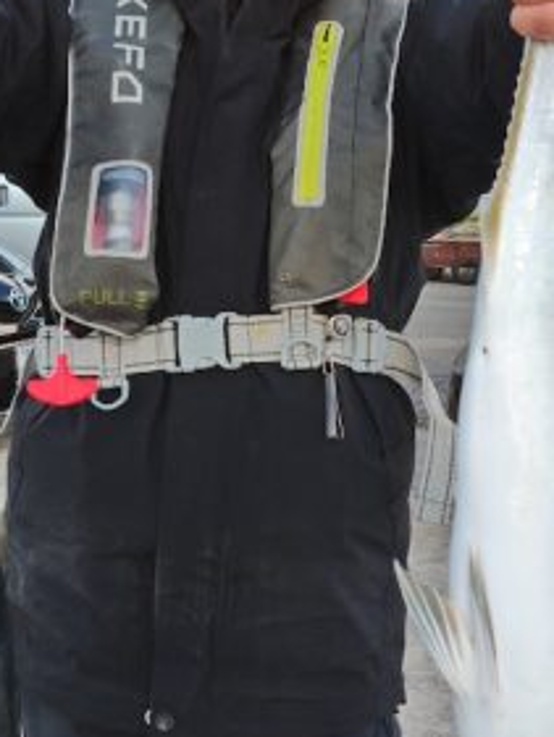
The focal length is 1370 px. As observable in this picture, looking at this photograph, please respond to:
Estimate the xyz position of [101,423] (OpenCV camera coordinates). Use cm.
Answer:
(-23, 7, 177)

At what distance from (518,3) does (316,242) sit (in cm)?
40

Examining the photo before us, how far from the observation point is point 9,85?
5.95 ft

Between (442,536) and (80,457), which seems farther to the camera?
(442,536)

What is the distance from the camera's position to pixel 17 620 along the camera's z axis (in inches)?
72.4

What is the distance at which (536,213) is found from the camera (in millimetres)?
1604

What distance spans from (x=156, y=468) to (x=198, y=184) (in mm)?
383

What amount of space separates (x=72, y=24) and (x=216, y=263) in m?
0.39

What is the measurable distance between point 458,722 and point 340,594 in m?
0.25

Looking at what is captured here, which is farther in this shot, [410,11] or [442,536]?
[442,536]

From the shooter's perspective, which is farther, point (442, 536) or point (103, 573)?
point (442, 536)

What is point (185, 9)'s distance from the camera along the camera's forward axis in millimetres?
1852

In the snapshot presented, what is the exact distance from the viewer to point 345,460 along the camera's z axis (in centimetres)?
177

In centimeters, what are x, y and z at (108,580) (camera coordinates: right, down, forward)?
(-22, 27, 175)

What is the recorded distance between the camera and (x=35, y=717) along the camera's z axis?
6.04 ft

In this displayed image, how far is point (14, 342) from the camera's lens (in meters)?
6.65

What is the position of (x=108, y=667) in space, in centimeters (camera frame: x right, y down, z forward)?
(-22, 38, 174)

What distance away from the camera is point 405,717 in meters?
3.93

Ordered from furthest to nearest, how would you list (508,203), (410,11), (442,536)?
1. (442,536)
2. (410,11)
3. (508,203)

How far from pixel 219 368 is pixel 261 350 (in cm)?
6

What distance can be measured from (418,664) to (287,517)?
280cm

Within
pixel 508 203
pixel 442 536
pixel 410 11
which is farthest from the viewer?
pixel 442 536

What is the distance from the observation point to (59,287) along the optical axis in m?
1.76
